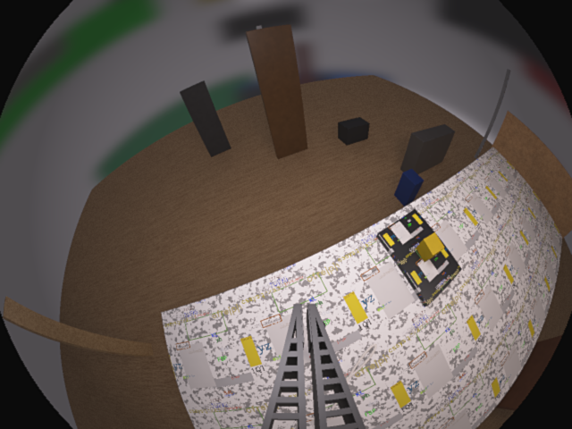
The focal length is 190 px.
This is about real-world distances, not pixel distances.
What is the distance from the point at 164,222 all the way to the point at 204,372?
204.4 cm

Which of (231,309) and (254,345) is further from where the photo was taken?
(231,309)

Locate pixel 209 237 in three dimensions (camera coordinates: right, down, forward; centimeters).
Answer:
(-73.1, 21.8, 168.6)

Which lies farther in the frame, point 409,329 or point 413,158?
point 413,158

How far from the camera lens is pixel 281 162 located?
214.0 centimetres

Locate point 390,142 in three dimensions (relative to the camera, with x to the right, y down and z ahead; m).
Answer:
(1.383, -0.956, 2.105)

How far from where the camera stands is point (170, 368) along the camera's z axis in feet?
3.207

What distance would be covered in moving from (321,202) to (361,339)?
4.761 ft

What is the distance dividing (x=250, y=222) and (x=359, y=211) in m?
0.997

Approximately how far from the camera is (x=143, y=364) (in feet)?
3.201

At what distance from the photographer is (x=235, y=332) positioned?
0.374 m

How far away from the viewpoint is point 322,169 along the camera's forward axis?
1967 millimetres

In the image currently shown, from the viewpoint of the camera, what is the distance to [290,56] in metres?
1.285

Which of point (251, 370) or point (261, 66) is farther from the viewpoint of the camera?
point (261, 66)

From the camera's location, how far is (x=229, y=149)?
2511mm

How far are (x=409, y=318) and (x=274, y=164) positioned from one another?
2041mm

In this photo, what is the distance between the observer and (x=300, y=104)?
1.718m
